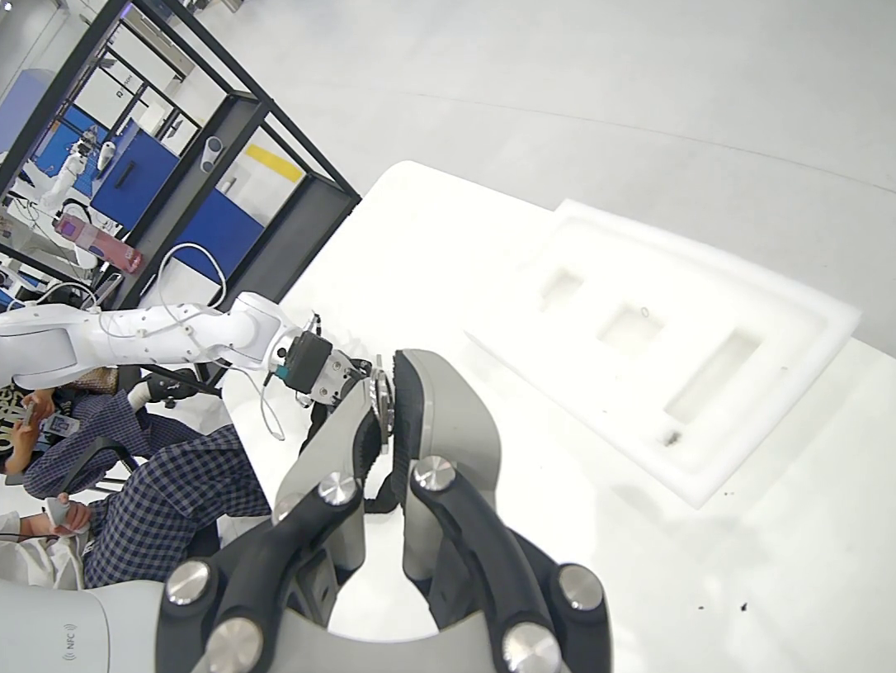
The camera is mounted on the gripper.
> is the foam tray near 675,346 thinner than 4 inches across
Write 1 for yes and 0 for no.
0
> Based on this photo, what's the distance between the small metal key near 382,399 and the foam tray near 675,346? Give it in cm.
They're about 36.4 centimetres apart.
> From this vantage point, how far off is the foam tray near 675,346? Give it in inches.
Estimated at 14.2 inches.
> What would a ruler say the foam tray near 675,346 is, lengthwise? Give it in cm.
29.7 centimetres.
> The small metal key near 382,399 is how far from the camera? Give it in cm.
11.8 centimetres from the camera.
